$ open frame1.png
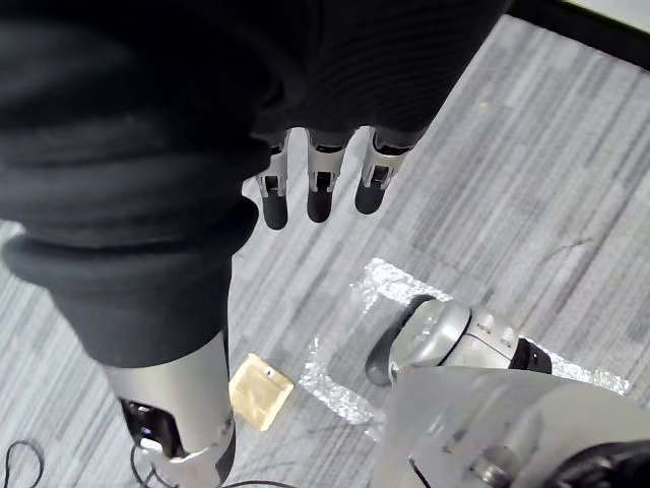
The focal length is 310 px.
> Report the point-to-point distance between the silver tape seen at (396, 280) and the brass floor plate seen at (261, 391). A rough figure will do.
0.33 m.
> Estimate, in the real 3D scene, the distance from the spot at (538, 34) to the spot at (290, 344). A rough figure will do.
0.78 m.
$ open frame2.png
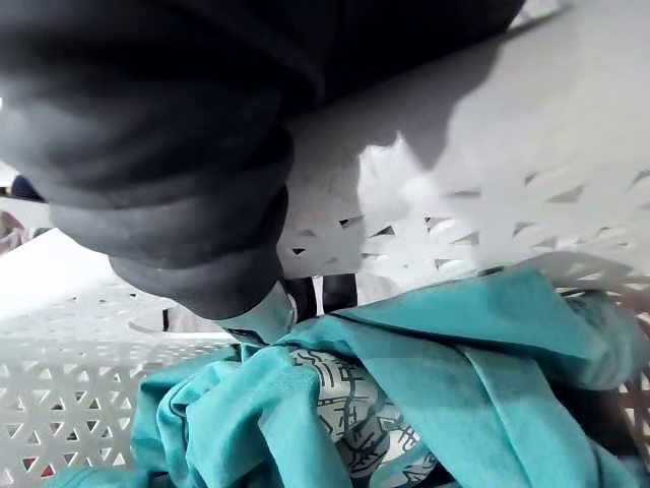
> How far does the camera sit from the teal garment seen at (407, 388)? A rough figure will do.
0.10 m.
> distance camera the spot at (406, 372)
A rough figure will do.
0.10 m.
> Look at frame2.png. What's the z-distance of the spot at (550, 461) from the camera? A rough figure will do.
0.09 m.
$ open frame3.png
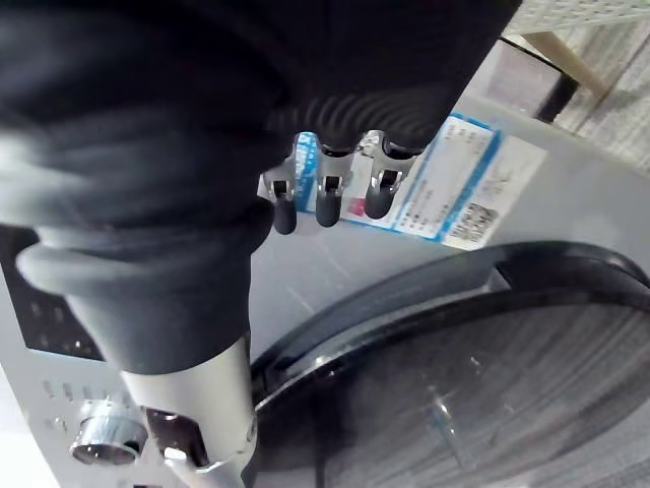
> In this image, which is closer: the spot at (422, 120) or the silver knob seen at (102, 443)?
The spot at (422, 120).
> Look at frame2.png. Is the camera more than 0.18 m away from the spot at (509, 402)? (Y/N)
N.
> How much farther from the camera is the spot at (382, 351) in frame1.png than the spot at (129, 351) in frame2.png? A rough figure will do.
0.38 m.
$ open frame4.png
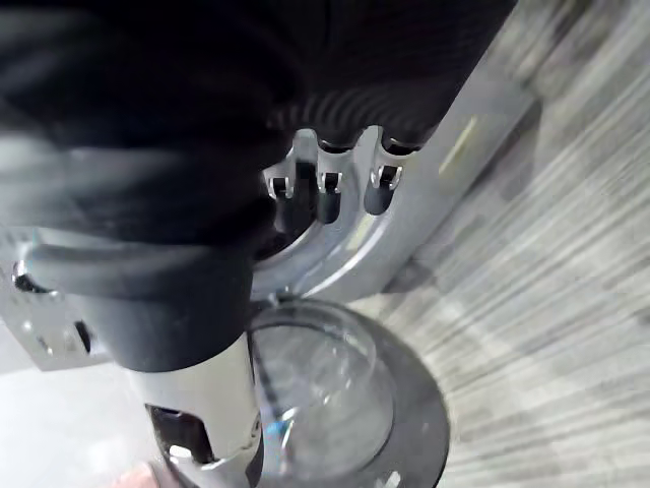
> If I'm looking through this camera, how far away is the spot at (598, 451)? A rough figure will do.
0.53 m.
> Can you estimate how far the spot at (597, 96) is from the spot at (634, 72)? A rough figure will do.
0.05 m.
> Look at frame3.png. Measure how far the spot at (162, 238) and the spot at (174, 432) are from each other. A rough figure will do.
0.05 m.
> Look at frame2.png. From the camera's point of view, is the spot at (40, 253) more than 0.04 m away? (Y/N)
Y.
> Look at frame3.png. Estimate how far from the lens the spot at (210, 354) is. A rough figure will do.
0.06 m.
